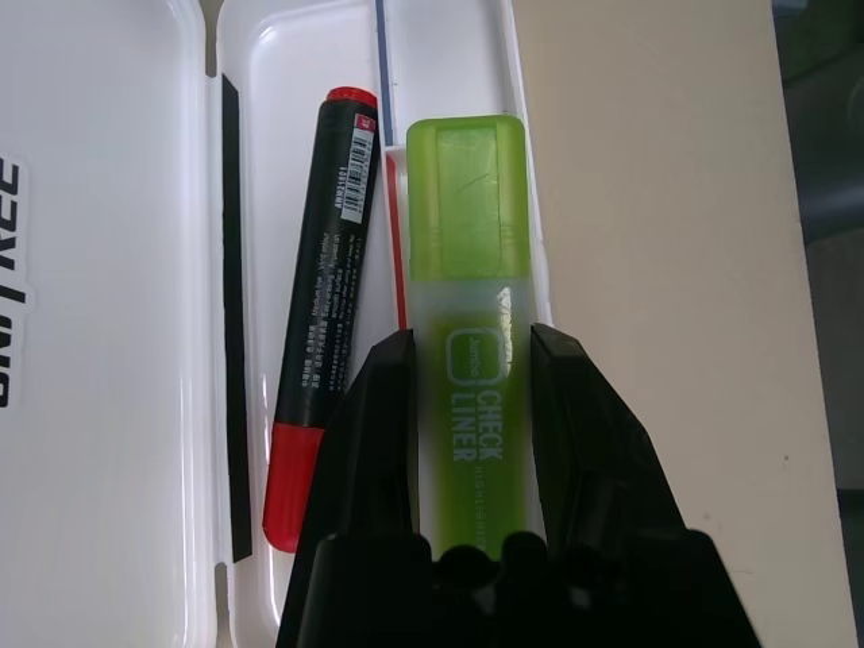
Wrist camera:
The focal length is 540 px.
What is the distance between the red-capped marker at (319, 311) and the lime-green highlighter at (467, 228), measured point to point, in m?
0.051

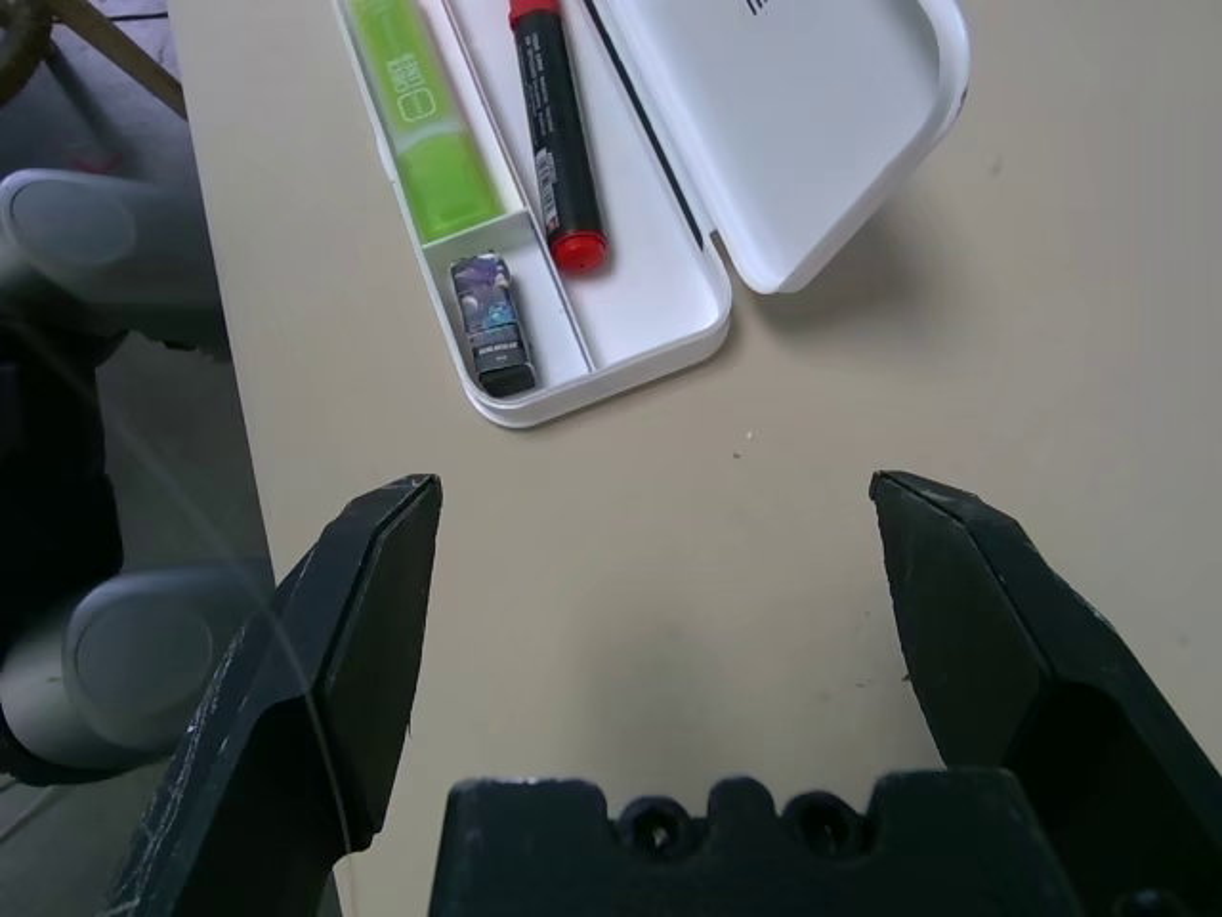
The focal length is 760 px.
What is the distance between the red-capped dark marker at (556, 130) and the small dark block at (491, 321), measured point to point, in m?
0.069

